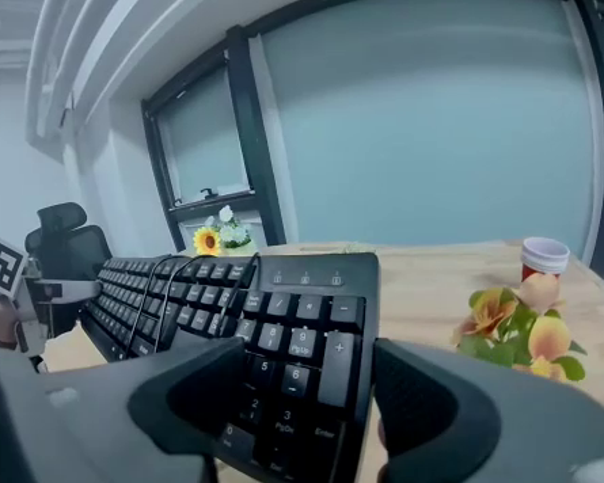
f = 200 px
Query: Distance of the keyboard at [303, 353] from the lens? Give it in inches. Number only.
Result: 4.1
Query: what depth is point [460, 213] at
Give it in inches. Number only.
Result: 28.3
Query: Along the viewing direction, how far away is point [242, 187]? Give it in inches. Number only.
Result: 44.2
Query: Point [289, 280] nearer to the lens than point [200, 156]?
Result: Yep.
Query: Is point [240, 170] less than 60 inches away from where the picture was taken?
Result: Yep.
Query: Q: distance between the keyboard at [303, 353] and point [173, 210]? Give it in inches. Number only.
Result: 62.3
